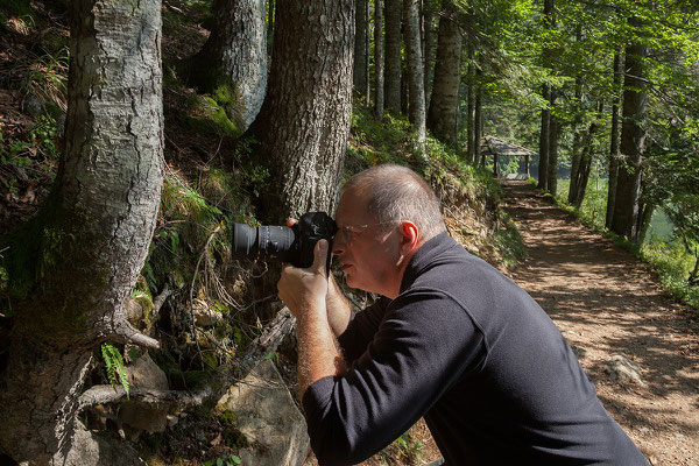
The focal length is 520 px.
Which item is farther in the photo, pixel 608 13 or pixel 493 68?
pixel 608 13

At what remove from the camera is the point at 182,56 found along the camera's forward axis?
24.0ft

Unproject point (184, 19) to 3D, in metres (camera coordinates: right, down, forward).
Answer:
(-3.32, -4.31, 10.52)

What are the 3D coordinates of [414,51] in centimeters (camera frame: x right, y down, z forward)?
(123, -344, 991)

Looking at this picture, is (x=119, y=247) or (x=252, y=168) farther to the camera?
(x=252, y=168)

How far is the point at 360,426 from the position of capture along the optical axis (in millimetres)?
1598

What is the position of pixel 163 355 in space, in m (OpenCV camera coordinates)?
(-1.22, 0.81, 3.42)

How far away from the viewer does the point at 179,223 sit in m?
3.62

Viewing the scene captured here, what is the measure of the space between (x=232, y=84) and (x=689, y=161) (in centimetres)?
1339

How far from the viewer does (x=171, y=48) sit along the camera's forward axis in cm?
746

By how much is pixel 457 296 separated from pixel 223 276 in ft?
8.71

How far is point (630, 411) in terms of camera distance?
6141 millimetres

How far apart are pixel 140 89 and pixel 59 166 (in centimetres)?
48

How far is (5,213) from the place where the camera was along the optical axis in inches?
101

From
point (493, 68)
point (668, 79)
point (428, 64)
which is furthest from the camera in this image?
point (428, 64)

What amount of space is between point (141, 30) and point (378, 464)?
375cm

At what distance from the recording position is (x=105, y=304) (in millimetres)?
2123

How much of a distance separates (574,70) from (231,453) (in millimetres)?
12142

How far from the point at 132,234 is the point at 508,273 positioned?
977cm

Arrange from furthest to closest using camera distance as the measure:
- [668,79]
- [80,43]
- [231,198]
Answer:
[668,79] → [231,198] → [80,43]

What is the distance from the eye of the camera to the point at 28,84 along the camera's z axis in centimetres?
336

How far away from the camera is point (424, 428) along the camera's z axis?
5344mm

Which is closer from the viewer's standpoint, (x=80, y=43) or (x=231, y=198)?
(x=80, y=43)
